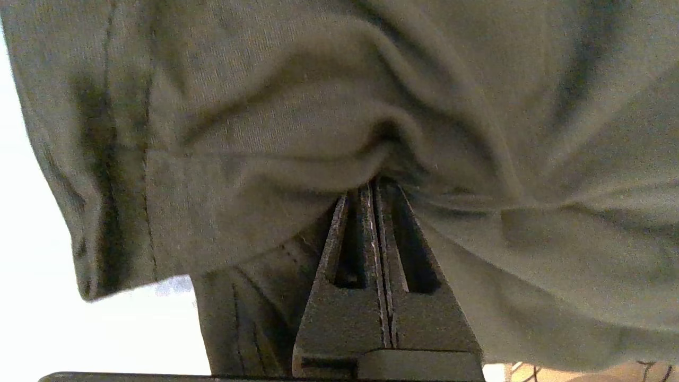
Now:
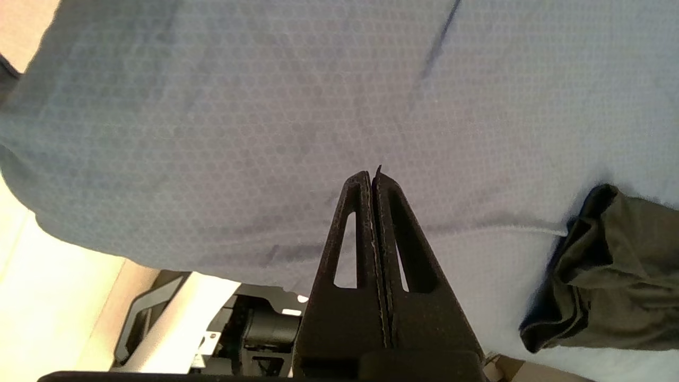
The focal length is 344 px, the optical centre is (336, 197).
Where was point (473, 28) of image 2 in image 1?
out of view
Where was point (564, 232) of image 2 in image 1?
out of view
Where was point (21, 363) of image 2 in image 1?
out of view
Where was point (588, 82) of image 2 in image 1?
out of view
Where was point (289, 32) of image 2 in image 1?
out of view
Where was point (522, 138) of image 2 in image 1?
out of view
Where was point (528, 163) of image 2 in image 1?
out of view
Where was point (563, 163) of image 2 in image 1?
out of view
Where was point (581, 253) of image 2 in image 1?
out of view
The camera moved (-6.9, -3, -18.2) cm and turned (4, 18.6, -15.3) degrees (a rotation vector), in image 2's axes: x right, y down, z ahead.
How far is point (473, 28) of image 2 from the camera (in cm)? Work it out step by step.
Same point in image 1: out of view, so can't triangulate
Depth ≈ 22.1 cm
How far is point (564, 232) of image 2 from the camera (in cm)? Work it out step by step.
Same point in image 1: out of view, so can't triangulate
Depth ≈ 34.3 cm
